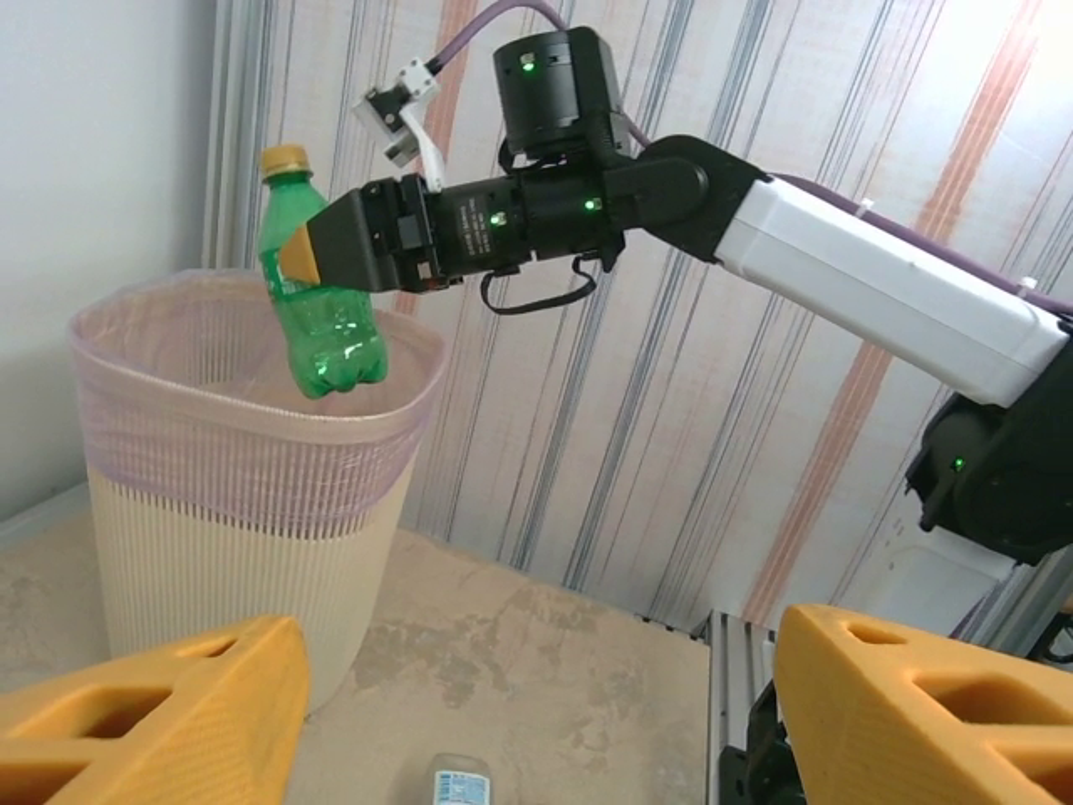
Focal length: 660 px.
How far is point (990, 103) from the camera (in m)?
0.599
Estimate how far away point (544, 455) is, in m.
0.818
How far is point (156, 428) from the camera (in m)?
0.403
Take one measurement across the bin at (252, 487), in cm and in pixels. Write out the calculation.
Physical span ~ 23.2 cm
Edge pixels: (82, 433), (396, 524)
Apparent span = sqrt((396 - 82)**2 + (524 - 433)**2) = 327 px
